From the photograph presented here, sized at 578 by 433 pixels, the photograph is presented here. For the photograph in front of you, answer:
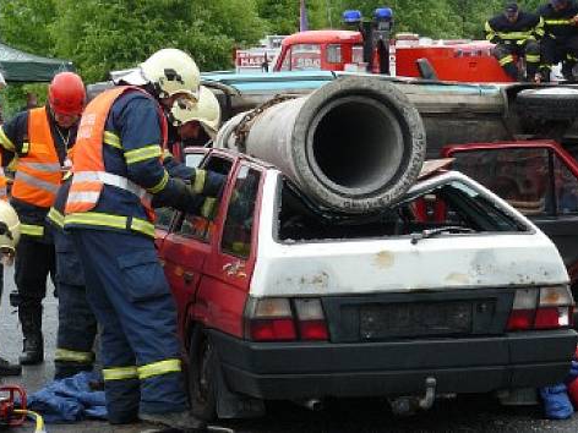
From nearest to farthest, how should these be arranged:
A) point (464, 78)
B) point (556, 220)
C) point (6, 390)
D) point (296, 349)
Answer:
point (296, 349), point (6, 390), point (556, 220), point (464, 78)

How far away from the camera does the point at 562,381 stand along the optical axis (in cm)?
656

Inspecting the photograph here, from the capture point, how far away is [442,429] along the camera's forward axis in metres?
7.02

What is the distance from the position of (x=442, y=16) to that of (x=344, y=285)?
3790cm

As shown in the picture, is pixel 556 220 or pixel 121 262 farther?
pixel 556 220

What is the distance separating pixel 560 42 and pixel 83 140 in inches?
465

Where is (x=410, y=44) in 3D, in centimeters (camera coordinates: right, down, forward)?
(147, -207, 1701)

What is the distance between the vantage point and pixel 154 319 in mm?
6682

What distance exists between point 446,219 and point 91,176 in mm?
1913

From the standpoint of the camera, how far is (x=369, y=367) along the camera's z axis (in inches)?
246

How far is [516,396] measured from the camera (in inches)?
266

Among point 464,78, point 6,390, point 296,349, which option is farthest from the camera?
point 464,78

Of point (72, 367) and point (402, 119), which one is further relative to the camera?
point (72, 367)

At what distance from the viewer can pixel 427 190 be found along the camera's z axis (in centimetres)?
694

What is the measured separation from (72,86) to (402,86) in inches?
87.2

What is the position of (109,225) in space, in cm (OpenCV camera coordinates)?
(-86, 4, 674)

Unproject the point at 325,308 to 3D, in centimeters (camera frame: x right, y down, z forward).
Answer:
(16, 41, 626)

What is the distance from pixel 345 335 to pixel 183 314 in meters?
1.22

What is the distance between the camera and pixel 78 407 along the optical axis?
24.3 feet

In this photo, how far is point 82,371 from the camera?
822cm

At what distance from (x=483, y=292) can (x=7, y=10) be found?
3030cm

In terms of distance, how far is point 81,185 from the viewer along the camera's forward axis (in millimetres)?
6864

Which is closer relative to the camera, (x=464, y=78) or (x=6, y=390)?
(x=6, y=390)
